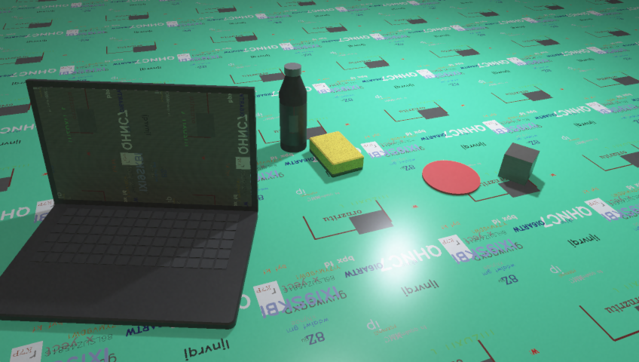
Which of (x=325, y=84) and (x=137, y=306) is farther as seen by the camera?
(x=325, y=84)

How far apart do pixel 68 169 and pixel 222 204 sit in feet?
0.760

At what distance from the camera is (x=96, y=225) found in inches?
27.24

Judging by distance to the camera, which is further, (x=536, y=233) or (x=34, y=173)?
(x=34, y=173)

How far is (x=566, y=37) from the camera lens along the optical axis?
4.729 ft

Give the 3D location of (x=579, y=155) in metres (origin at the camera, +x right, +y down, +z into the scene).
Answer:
(0.495, -0.048, 0.900)

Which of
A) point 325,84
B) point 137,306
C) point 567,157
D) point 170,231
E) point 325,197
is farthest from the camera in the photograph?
point 325,84

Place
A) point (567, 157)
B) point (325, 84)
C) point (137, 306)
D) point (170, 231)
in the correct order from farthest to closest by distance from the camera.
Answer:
point (325, 84), point (567, 157), point (170, 231), point (137, 306)

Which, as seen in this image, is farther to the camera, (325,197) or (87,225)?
(325,197)

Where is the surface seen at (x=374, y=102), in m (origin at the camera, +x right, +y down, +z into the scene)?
(0.124, -0.177, 1.060)

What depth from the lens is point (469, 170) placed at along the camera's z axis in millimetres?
843

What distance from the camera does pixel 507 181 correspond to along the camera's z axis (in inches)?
32.57

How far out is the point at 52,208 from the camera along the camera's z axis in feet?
2.363

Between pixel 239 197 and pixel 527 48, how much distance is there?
1042mm

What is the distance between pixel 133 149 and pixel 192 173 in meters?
0.090

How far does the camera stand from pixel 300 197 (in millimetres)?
777

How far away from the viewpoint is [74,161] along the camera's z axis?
0.698 meters

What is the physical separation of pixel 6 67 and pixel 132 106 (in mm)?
735

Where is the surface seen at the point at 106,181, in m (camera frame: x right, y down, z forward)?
(-0.320, 0.001, 0.710)

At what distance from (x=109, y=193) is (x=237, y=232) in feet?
0.690

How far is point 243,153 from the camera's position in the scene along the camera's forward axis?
68.6 cm

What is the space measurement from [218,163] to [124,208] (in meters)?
0.168

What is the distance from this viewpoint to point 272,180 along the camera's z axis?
81.2 cm
